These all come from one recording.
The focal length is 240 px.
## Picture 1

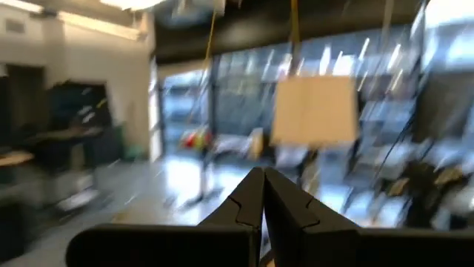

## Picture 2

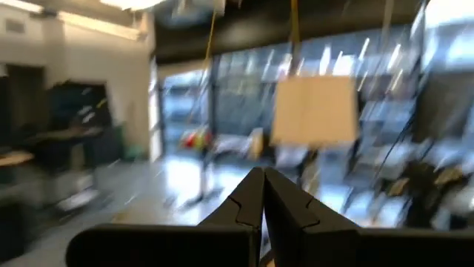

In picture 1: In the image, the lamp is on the right.
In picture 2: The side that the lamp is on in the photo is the right.
